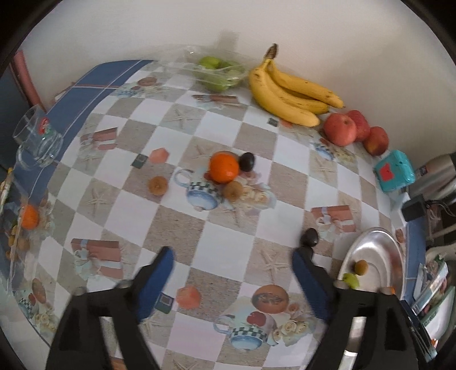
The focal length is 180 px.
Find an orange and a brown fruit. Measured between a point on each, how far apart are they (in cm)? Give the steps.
Orange: pixel (224, 167), depth ~ 22.0 cm
Brown fruit: pixel (157, 184), depth ~ 20.8 cm
Difference across the image ~ 8.7 cm
Depth difference = 22.0 - 20.8 = 1.2 cm
Distance = sqrt(difference across the image**2 + depth difference**2) = sqrt(8.7**2 + 1.2**2) = 8.8 cm
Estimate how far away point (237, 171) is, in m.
0.23
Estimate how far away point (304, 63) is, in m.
0.29
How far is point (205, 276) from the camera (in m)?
0.20
